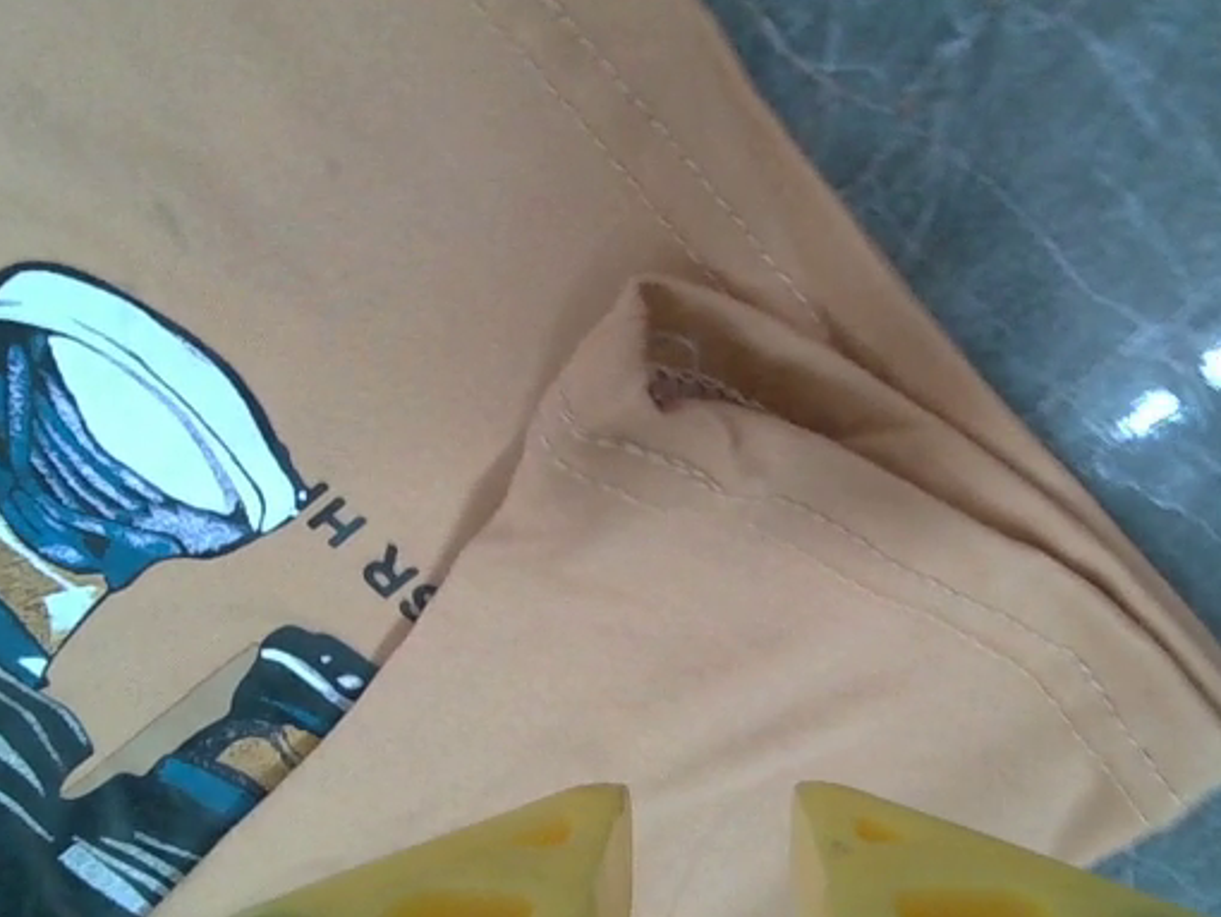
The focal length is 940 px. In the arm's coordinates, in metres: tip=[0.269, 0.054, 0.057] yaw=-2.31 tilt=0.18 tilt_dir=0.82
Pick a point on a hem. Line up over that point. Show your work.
Hem: pixel (891, 530)
Going straight down, the gripper lands at: (762, 609)
Error right in the image ≈ 0.016 m
Error up in the image ≈ 0.013 m
Image right, in the arm's axes = (cos(yaw), sin(yaw)) = (cos(-2.31), sin(-2.31)) = (-0.674, -0.739)
Image up, in the arm's axes = (-sin(yaw), cos(yaw)) = (0.739, -0.674)
Move = error right * image right + error up * image up = 0.016 * (-0.674, -0.739) + 0.013 * (0.739, -0.674) = (-0.001, -0.021) m
Target = tip + move = (0.269, 0.054) + (-0.001, -0.021) = (0.268, 0.033) m
Length of the move = sqrt((-0.001)^2 + (-0.021)^2) = 0.021 m
Lined up before moving (within 0.02 m)? 0.021 >= 0.02, so no
